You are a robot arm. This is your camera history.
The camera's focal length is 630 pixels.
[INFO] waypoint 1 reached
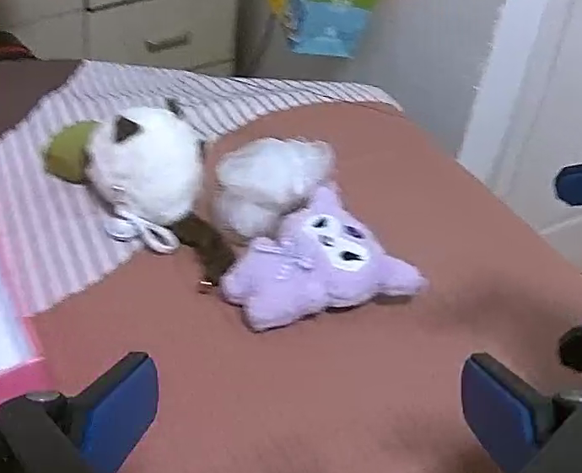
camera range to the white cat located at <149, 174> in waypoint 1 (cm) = 40
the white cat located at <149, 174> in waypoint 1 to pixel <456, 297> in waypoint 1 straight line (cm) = 22
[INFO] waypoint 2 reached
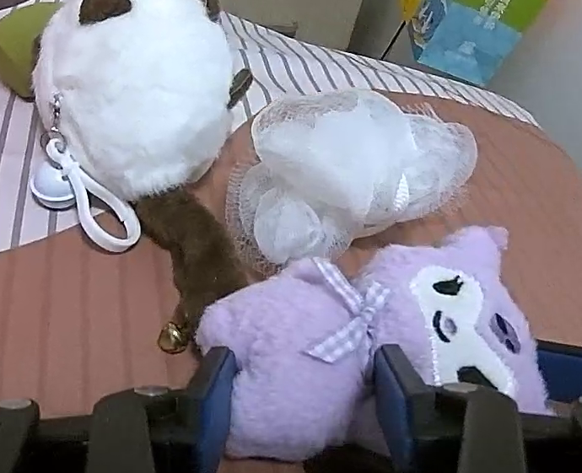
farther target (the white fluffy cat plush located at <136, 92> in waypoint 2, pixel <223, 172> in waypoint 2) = pixel <223, 172> in waypoint 2
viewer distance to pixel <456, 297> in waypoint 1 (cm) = 42
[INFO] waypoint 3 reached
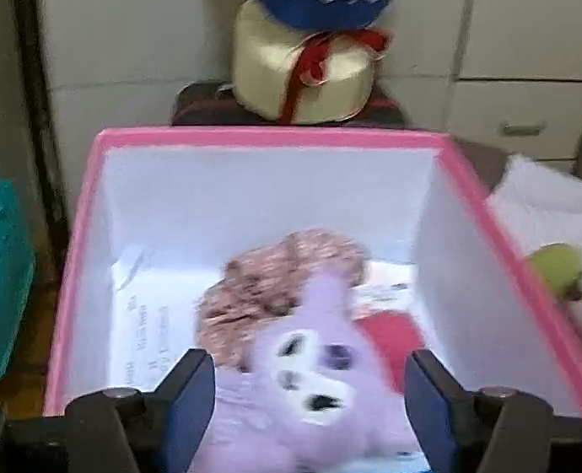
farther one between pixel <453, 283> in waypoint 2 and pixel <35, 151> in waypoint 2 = pixel <35, 151> in waypoint 2
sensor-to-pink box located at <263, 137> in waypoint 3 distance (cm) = 35
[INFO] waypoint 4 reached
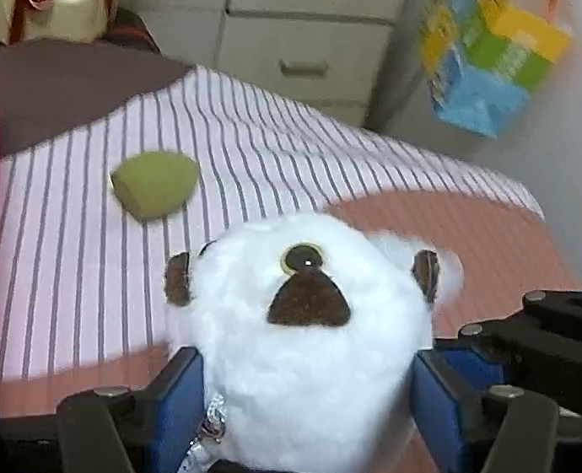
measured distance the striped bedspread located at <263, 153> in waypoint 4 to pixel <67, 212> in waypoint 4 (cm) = 16
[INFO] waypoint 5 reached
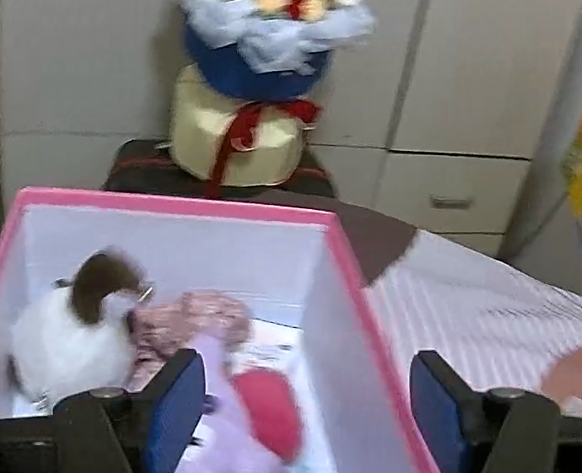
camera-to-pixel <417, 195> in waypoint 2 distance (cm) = 21
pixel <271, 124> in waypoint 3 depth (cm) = 85
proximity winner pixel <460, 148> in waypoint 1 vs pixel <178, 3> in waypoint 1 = pixel <460, 148> in waypoint 1
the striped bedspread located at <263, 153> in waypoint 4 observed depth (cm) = 47
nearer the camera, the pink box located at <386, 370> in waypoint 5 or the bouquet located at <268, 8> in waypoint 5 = pink box
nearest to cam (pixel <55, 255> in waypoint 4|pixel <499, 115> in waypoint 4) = pixel <55, 255> in waypoint 4
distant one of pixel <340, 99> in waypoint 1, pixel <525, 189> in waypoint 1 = pixel <525, 189> in waypoint 1
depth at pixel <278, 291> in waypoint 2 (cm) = 16
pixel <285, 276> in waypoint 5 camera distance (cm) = 43
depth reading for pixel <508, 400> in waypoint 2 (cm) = 10
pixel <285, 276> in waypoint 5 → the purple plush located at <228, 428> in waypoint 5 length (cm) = 16
